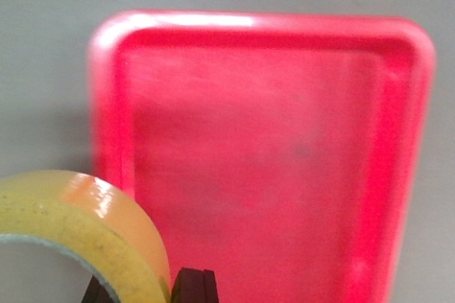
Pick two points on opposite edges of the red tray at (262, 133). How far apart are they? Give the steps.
Physical span ~ 26.9 cm
Edges: (95, 139), (407, 199)
Span in pixels = sqrt((407 - 95)**2 + (199 - 139)**2) = 318 px
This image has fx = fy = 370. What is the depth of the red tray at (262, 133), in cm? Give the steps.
Depth = focal length * physical span / span in pixels = 370 * 26.9 / 318 = 31.3 cm
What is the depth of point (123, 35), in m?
0.270
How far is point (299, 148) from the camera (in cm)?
33.1
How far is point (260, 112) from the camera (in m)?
0.320
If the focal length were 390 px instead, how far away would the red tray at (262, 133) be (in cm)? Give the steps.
Depth = focal length * physical span / span in pixels = 390 * 26.9 / 318 = 33.0 cm
